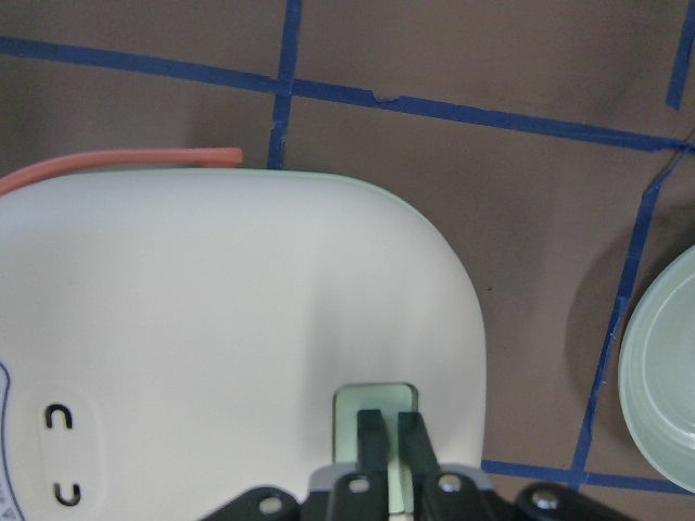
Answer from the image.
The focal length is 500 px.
the button near (350, 405) height off gripper centerline, wrist view:
up by 13 millimetres
required lateral move for the button near (350, 405):
left
